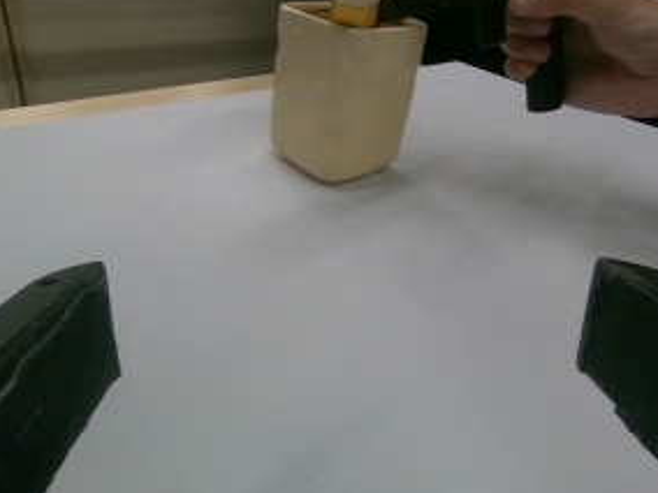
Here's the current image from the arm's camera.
The estimated depth of the surface at (17,440) from the camera is six centimetres.
Between the surface at (610,315) and the surface at (186,302), the lens is nearest to the surface at (610,315).
Seen from the camera, the surface at (388,422) lies at a depth of twenty centimetres.
In camera coordinates, the surface at (297,216) has a depth of thirty-three centimetres.
The surface at (360,260) has a depth from the camera of thirty centimetres.
The distance between the lens and the surface at (506,322) is twenty-seven centimetres.
